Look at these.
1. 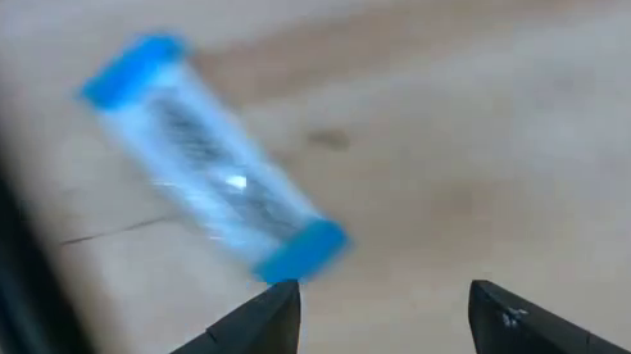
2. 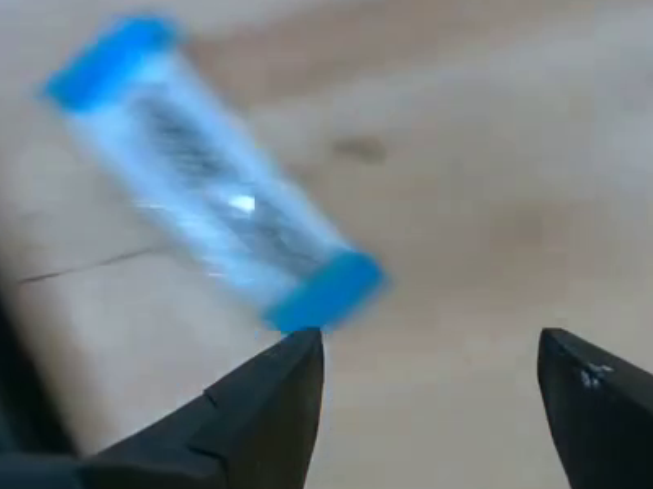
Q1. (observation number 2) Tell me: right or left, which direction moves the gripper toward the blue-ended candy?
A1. left

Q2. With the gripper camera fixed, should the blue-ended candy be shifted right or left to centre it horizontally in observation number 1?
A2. right

